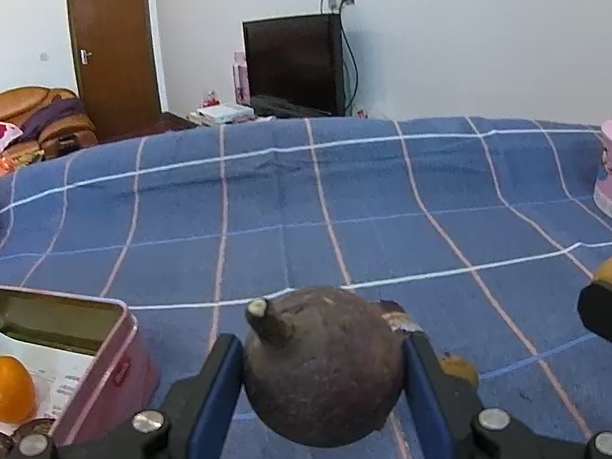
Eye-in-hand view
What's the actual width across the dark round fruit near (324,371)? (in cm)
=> Approximately 4.4cm.
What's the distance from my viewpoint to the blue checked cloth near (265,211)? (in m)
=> Approximately 0.355m.
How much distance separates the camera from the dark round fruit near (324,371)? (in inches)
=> Approximately 3.8in.
